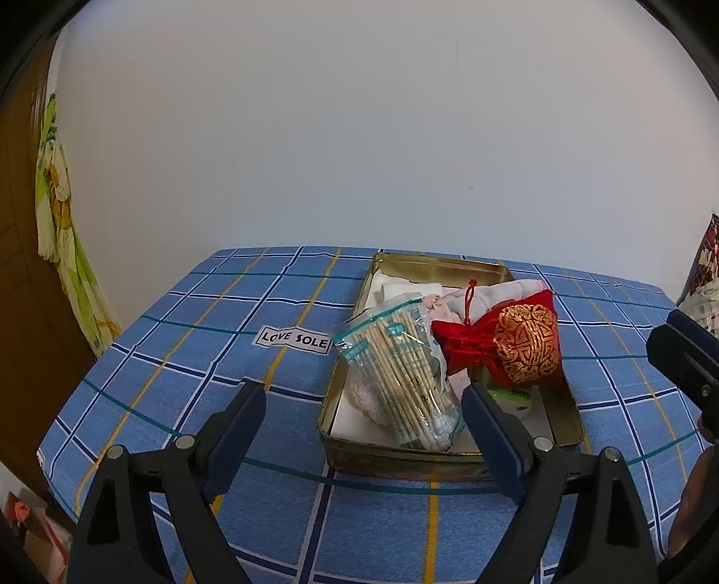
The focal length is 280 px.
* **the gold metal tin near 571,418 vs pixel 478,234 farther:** Pixel 478,234
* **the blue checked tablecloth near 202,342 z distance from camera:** 286 millimeters
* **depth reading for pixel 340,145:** 394 millimeters
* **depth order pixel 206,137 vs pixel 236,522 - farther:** Pixel 206,137
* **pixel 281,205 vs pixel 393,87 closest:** Pixel 393,87
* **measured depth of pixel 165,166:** 434 millimeters
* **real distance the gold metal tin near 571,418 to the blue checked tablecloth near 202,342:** 368 millimeters
